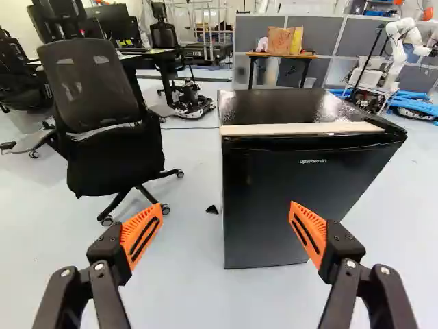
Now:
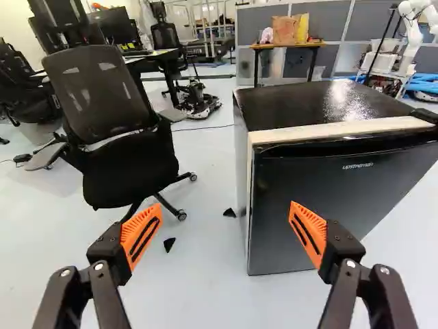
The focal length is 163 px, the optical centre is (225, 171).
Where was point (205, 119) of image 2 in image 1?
[198, 119]
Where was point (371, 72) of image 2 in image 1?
[358, 87]
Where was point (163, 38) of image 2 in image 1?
[161, 37]
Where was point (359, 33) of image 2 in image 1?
[349, 49]
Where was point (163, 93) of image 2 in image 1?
[158, 91]
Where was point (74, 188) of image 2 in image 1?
[59, 177]
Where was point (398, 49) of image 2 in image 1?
[385, 66]
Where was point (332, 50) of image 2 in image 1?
[323, 63]
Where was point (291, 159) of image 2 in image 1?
[256, 152]
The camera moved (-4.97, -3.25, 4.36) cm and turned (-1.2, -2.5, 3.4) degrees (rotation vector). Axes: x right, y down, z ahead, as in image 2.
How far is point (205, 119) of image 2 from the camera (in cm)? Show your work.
In image 1: (198, 119)
Lens distortion: small
With the camera's turn undone = (198, 119) rotated by (1.2, 2.5, -3.4) degrees = (202, 117)
Shift in x = 202 − 205 = -3 px, too small to triangulate
Depth by eye ≈ 227.9 cm
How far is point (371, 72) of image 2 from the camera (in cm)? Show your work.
In image 1: (358, 87)
Lens distortion: too large to triangulate
Depth by eye ≈ 203.4 cm
